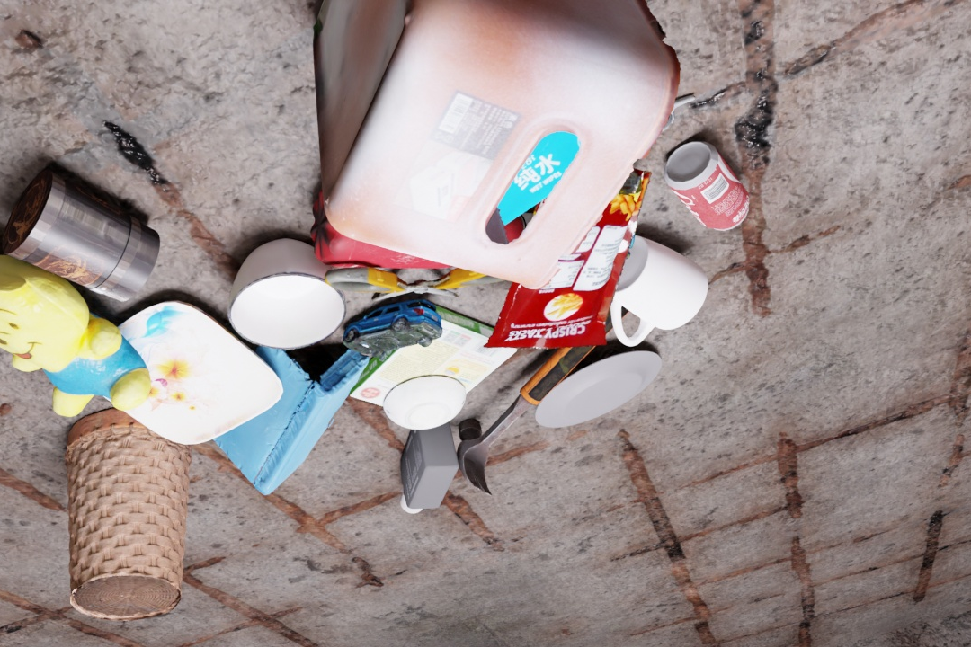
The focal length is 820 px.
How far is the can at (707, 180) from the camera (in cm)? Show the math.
Edge pixels: (677, 146), (738, 226)
Real span ≈ 9.9 cm
Span in the image = √((738 − 677)² + (226 − 146)²) = 101 px
Distance from the camera = focal length × real span / span in the image = 820 × 9.9 / 101 = 80.4 cm
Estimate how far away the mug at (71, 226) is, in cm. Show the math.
Edge pixels: (14, 206), (154, 266)
Real span ≈ 13.8 cm
Span in the image = √((154 − 14)² + (266 − 206)²) = 152 px
Distance from the camera = focal length × real span / span in the image = 820 × 13.8 / 152 = 74.4 cm
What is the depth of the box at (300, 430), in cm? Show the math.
Edge pixels: (349, 349), (261, 493)
Real span ≈ 20.6 cm
Span in the image = √((349 − 261)² + (493 − 349)²) = 169 px
Distance from the camera = focal length × real span / span in the image = 820 × 20.6 / 169 = 100.0 cm
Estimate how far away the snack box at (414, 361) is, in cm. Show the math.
Edge pixels: (350, 395), (516, 350)
Real span ≈ 20.8 cm
Span in the image = √((516 − 350)² + (395 − 350)²) = 172 px
Distance from the camera = focal length × real span / span in the image = 820 × 20.8 / 172 = 99.2 cm
